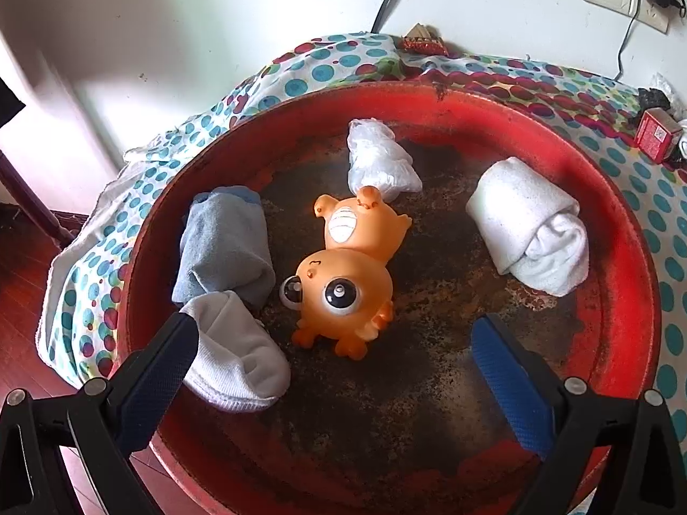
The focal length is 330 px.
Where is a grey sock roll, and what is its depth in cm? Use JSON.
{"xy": [224, 241], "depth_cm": 16.9}
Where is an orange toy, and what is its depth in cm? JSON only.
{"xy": [363, 224], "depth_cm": 16.3}
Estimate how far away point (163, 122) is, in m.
0.612
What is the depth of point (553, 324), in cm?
15.6
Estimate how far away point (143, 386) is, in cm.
6.7
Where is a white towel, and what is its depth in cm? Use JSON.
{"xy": [527, 221], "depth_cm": 15.6}
